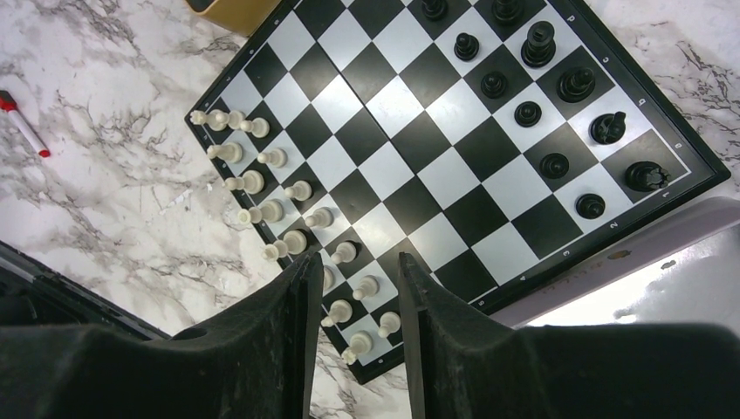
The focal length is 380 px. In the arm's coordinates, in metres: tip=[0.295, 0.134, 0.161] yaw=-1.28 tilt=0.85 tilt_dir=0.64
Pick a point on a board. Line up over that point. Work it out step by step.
Board: pixel (414, 156)
Going straight down, the gripper lands at: (432, 223)
Gap right in the picture ≈ -0.013 m
Gap up in the picture ≈ 0.047 m
Picture right, in the arm's axes = (cos(yaw), sin(yaw)) = (cos(-1.28), sin(-1.28)) = (0.287, -0.958)
Picture up, in the arm's axes = (-sin(yaw), cos(yaw)) = (0.958, 0.287)
Move = gap right × picture right + gap up × picture up = -0.013 × (0.287, -0.958) + 0.047 × (0.958, 0.287) = (0.041, 0.026) m
Goal = tip + move = (0.295, 0.134) + (0.041, 0.026) = (0.336, 0.160) m
Length of the move = √(0.041² + 0.026²) = 0.049 m
Lined up before the move (within 0.02 m)? 0.049 ≥ 0.02, so no
